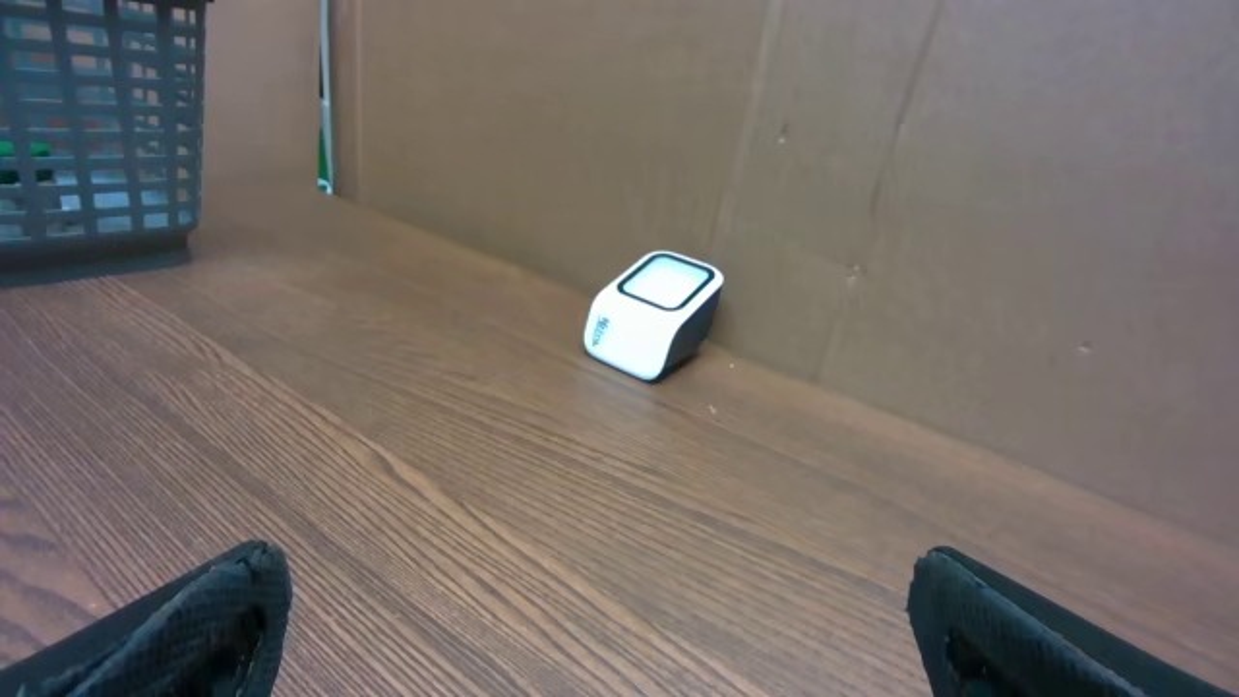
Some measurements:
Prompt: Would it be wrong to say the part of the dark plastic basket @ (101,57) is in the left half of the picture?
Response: no

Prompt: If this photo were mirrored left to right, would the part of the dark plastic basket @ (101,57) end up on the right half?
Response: yes

